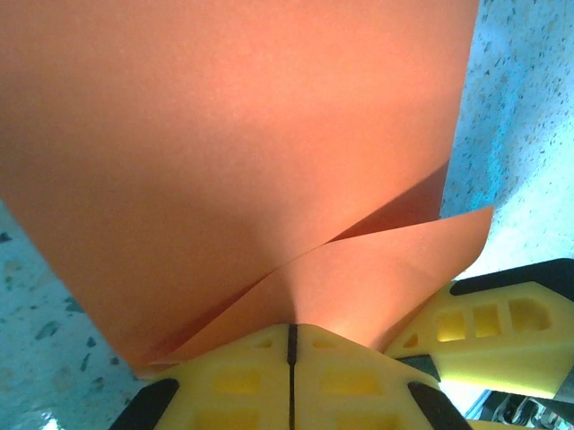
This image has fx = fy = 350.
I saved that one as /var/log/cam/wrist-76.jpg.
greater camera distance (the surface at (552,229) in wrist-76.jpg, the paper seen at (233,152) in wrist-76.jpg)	surface at (552,229) in wrist-76.jpg
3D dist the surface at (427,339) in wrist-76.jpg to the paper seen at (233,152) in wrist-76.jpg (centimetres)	10.2
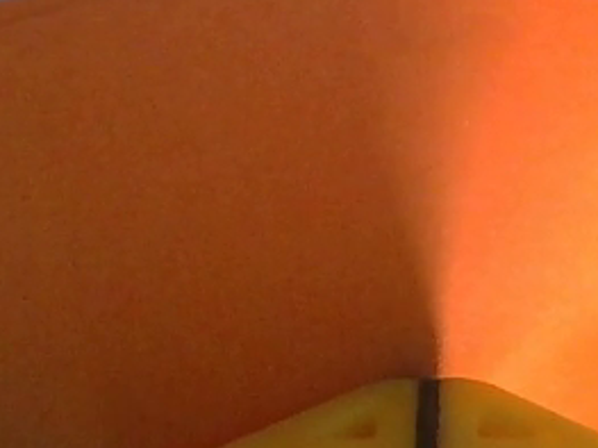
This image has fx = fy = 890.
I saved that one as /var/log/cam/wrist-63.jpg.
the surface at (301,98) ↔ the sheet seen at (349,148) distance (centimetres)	0.7
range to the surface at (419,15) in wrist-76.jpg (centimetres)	7.8
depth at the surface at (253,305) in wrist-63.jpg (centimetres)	7.3
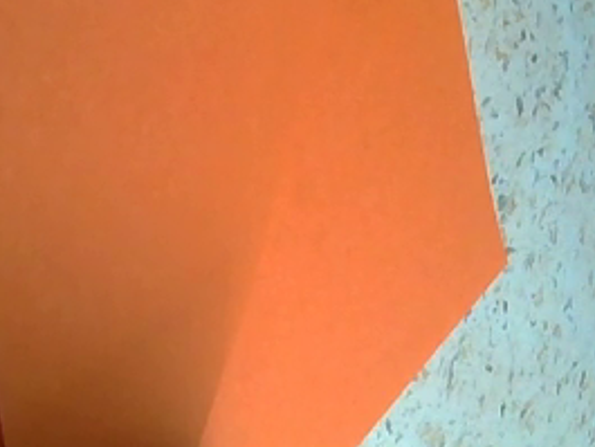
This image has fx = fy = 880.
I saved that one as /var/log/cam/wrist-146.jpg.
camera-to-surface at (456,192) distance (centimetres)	13.3
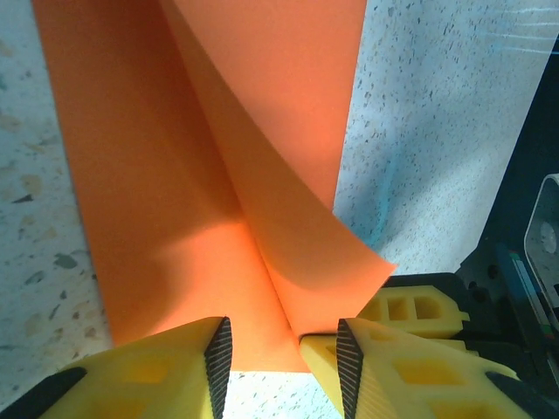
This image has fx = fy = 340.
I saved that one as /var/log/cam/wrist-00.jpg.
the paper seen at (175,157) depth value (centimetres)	8.3
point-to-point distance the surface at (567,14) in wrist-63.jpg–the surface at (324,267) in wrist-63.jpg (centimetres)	3.0
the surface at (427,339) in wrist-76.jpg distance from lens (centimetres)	12.4
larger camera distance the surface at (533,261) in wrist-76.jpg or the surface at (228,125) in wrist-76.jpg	surface at (533,261) in wrist-76.jpg
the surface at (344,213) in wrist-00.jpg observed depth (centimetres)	16.0
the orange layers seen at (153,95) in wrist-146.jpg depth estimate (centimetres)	8.2
